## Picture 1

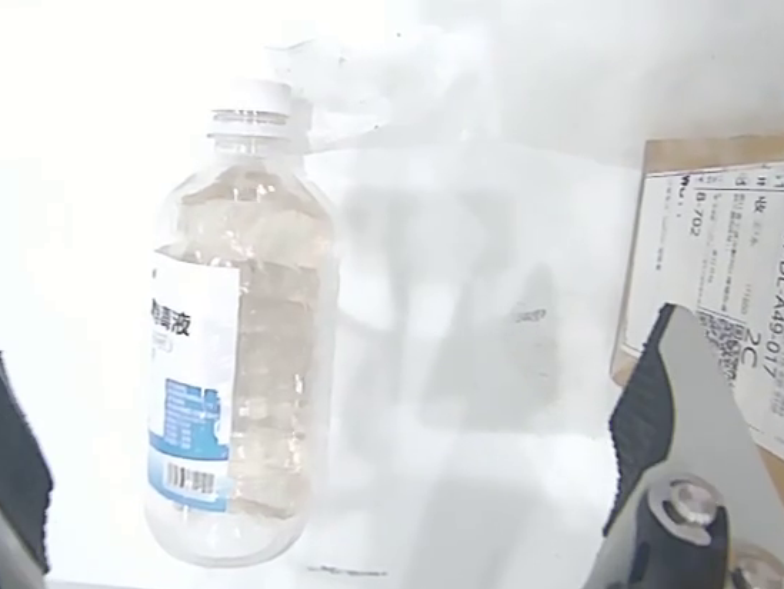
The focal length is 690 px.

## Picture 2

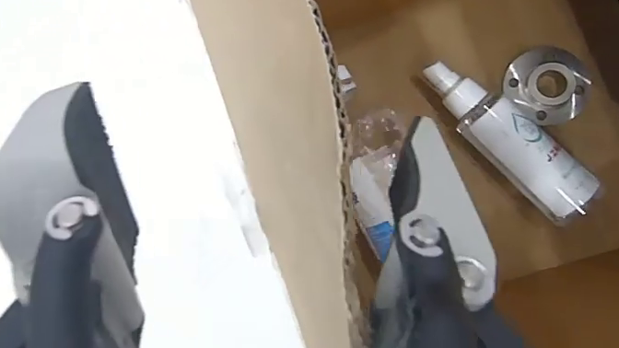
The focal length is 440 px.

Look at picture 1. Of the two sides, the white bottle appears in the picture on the left.
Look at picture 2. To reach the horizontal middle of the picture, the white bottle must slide left.
